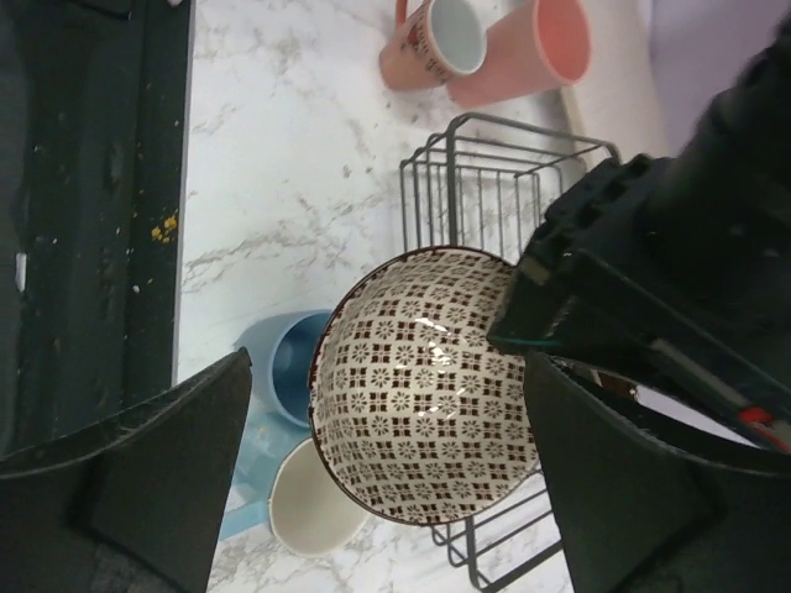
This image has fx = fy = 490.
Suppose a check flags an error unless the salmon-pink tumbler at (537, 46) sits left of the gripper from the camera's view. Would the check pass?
no

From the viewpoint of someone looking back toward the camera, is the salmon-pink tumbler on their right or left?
left

